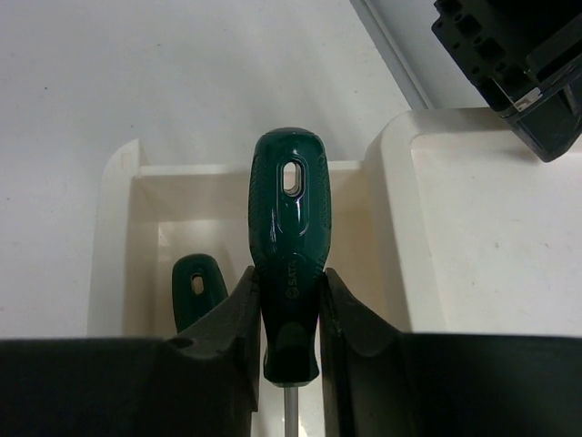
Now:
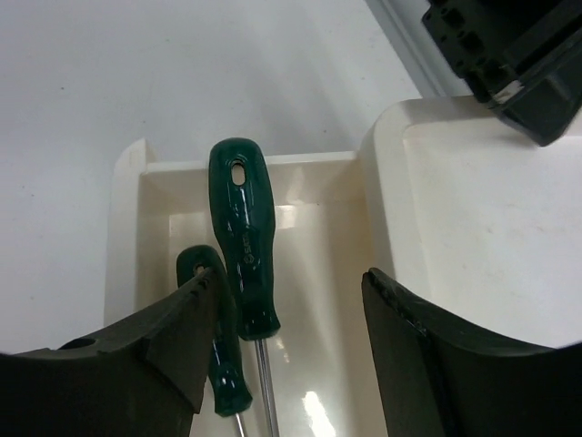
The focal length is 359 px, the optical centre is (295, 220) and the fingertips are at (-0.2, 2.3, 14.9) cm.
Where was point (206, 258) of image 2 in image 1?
[205, 267]
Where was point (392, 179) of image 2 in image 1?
[400, 190]
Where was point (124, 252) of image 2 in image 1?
[111, 260]
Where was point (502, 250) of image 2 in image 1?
[511, 266]
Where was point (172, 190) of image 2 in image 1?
[164, 196]
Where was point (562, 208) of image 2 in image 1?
[569, 222]
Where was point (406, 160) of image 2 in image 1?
[414, 171]
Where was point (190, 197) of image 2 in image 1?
[183, 203]
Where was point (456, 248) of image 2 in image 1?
[466, 263]
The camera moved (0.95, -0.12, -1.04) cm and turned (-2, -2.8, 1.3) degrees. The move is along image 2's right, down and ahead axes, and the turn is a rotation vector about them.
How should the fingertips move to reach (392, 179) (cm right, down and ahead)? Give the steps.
Same point in image 1: (400, 190)
Lens distortion: small
Corrected for the turn = (400, 190) rotated by (2, 2.8, -1.3) degrees = (419, 174)
Disparity in x = 419 - 392 = 27 px
Pixels from centre = 419 - 295 = 124 px
Depth = (focal length * move right - pixels from centre * move ahead) / disparity = (359 * 0.95 - 124 * (-1.04)) / 27 = (341.05 - (-128.96)) / 27 = 470.01 / 27 = 17.4 cm
Right of the camera = (x - centre x) * depth / focal length = (392 - 295) * 17.4 / 359 = 4.7 cm
Down from the camera = (y - centre y) * depth / focal length = (179 - 220) * 17.4 / 359 = -2.0 cm
From the fingertips = (right, down, depth) - fingertips = (4.7, -2.0, 17.4) - (-0.2, 2.3, 14.9) = (4.9, -4.3, 2.5) cm
Would closing now pinch that exact spot? no
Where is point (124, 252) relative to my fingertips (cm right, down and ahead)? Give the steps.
Same point in image 1: (111, 260)
Lens distortion: small
Corrected for the turn = (111, 260) rotated by (2, 2.8, -1.3) degrees = (134, 250)
Disparity in x = 134 - 124 = 10 px
Pixels from centre = 134 - 295 = -161 px
Depth = (focal length * move right - pixels from centre * move ahead) / disparity = (359 * 0.95 - (-161) * (-1.04)) / 10 = (341.05 - 167.44) / 10 = 173.61 / 10 = 17.4 cm
Right of the camera = (x - centre x) * depth / focal length = (124 - 295) * 17.4 / 359 = -8.3 cm
Down from the camera = (y - centre y) * depth / focal length = (252 - 220) * 17.4 / 359 = 1.6 cm
From the fingertips = (right, down, depth) - fingertips = (-8.3, 1.6, 17.4) - (-0.2, 2.3, 14.9) = (-8.1, -0.7, 2.5) cm
Would closing now pinch that exact spot? no
